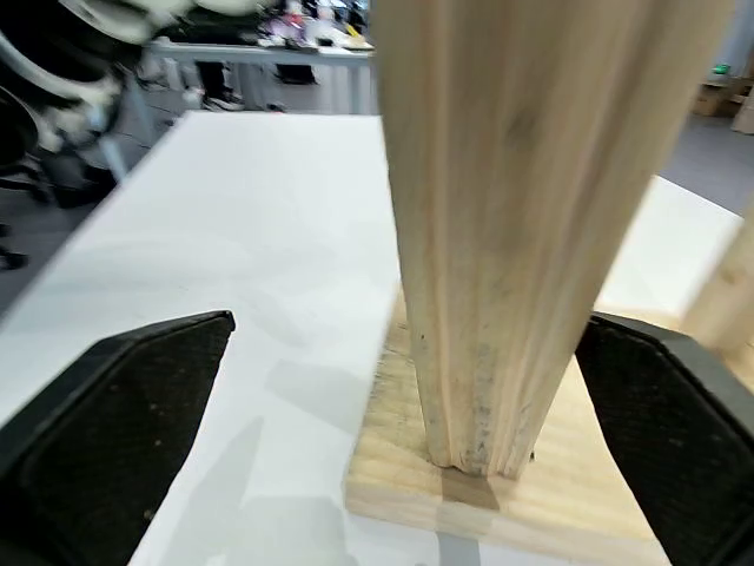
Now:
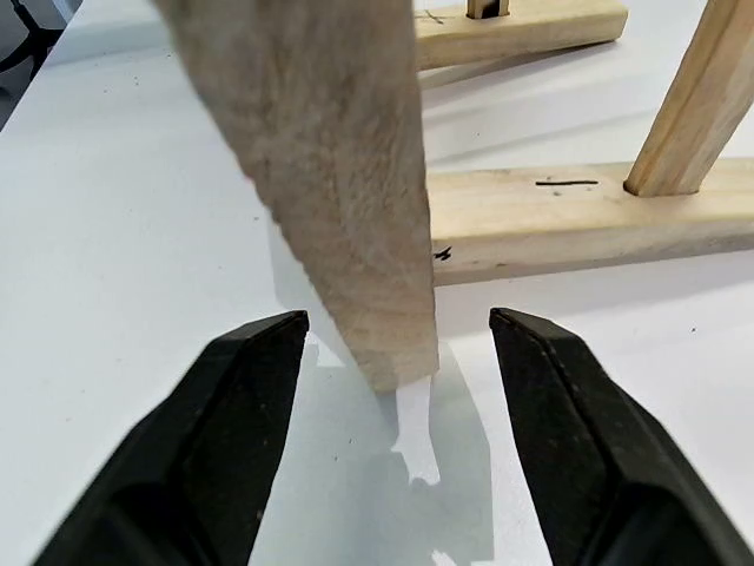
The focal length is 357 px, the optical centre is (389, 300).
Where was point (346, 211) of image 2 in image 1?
moved
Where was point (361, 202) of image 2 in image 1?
moved
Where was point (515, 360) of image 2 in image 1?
on the gripper
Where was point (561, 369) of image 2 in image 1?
on the gripper
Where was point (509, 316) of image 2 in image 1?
on the gripper
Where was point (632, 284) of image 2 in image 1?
out of view
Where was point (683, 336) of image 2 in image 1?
out of view
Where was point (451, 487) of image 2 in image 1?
out of view
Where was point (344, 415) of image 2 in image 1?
out of view
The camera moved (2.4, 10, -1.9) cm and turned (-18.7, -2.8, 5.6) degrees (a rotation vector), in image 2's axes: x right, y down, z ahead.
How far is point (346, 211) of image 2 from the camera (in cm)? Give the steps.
In image 1: it moved, so can't triangulate
Depth ≈ 6.4 cm
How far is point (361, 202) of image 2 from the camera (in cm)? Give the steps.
In image 1: it moved, so can't triangulate
Depth ≈ 6.4 cm
